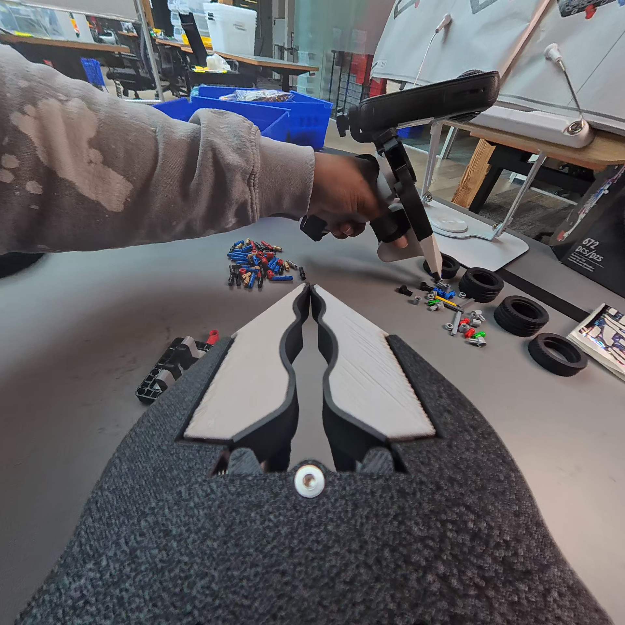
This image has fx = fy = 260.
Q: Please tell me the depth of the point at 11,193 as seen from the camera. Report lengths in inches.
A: 6.8 inches
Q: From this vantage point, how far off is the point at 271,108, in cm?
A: 55.3 centimeters
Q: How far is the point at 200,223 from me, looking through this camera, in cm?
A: 23.7 centimeters
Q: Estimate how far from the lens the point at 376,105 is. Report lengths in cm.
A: 22.9 centimeters
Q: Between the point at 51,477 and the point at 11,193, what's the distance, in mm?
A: 182 millimeters
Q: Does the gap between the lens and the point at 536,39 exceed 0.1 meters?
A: yep
